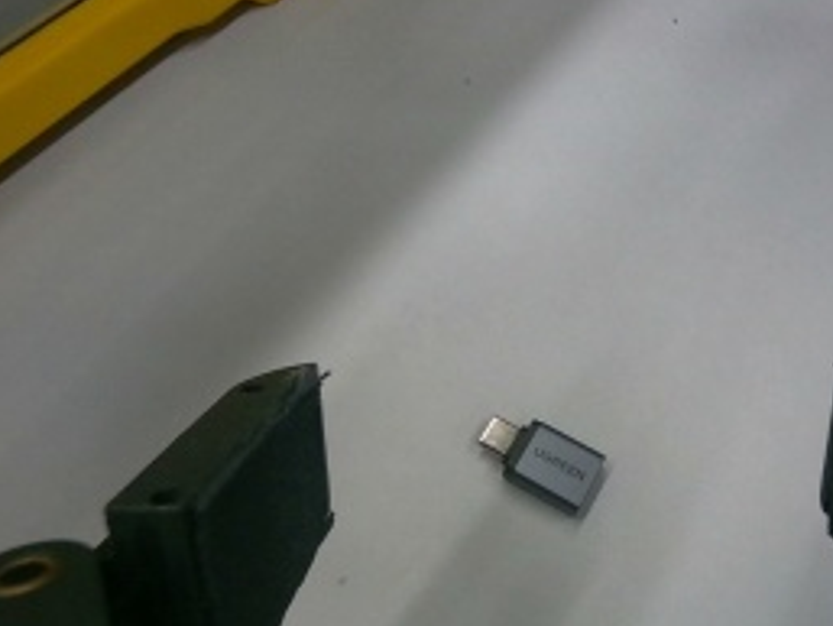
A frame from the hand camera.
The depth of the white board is 0.21 m.
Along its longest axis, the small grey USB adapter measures 0.03 m.
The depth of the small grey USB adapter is 0.15 m.
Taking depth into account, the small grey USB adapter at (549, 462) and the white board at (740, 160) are 0.11 m apart.
